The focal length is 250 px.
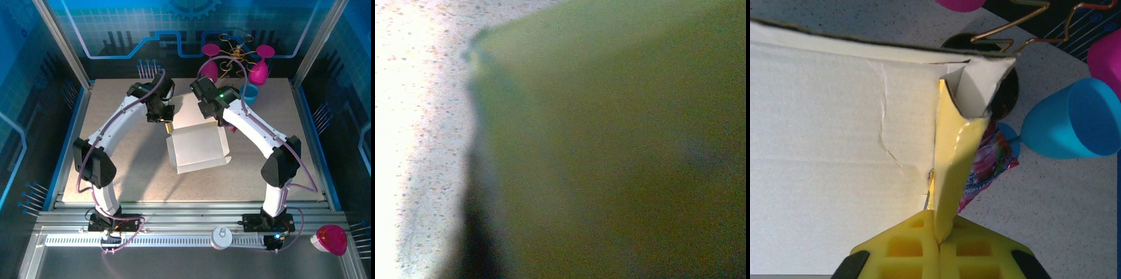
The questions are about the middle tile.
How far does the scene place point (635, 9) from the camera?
25.2 centimetres

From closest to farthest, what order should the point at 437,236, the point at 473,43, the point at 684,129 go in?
1. the point at 684,129
2. the point at 473,43
3. the point at 437,236

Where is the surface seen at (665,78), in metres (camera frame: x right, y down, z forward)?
(0.093, -0.054, 0.224)

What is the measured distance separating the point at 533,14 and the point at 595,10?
0.210ft

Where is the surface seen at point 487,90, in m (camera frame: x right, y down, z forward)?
(-0.077, -0.051, 0.263)

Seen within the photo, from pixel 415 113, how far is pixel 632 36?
233 millimetres

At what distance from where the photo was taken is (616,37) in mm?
245

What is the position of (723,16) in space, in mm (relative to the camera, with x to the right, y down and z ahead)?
(155, -117, 238)

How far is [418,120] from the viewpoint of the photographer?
0.851 feet

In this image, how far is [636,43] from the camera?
0.791 feet

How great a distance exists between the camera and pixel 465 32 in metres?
0.252

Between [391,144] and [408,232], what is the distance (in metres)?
0.098

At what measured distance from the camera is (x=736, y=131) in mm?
205

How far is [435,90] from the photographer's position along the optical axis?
0.257 meters

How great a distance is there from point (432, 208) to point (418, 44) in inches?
6.81

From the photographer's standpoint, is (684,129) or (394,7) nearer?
(684,129)

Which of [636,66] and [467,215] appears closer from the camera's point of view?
[636,66]

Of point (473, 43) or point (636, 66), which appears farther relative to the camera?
point (473, 43)

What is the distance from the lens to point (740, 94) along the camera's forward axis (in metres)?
0.211

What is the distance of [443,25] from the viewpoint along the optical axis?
0.248 meters

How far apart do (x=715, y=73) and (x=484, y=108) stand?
223mm

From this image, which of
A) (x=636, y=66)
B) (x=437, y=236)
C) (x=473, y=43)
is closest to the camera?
(x=636, y=66)

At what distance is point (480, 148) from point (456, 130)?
0.103 feet
